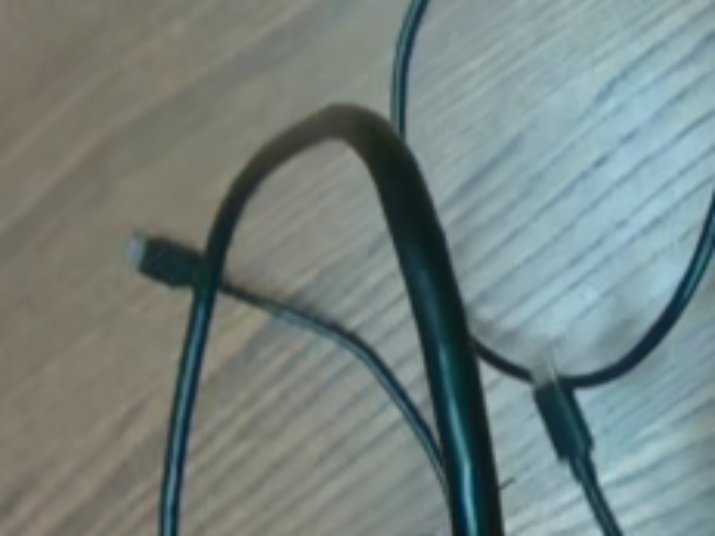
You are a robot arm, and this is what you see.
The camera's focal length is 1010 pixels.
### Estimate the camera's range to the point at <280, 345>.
41.8 cm

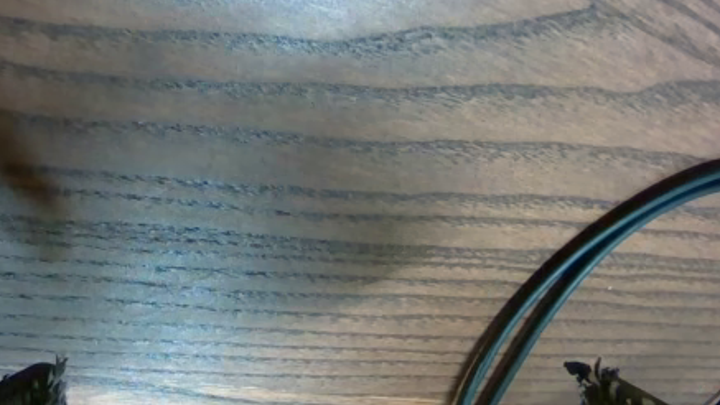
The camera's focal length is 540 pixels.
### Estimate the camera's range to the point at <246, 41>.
9.8 cm

